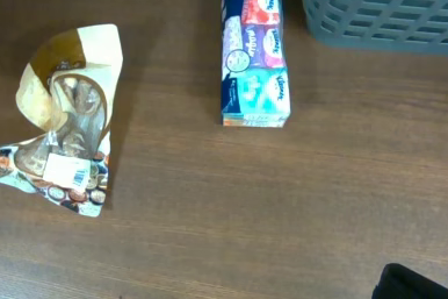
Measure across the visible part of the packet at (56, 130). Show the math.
Real span ≈ 19.9 cm
Edges: (33, 192), (97, 26)
Span in the image = √((97 − 33)² + (192 − 26)²) = 178 px
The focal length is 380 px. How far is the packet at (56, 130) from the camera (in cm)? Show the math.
Distance from the camera = focal length × real span ÷ span in the image = 380 × 19.9 ÷ 178 = 42.5 cm
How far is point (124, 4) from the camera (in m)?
0.507
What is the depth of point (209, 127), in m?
0.456
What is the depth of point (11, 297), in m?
0.427
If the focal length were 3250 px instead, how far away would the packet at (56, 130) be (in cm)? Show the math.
Distance from the camera = focal length × real span ÷ span in the image = 3250 × 19.9 ÷ 178 = 363.3 cm
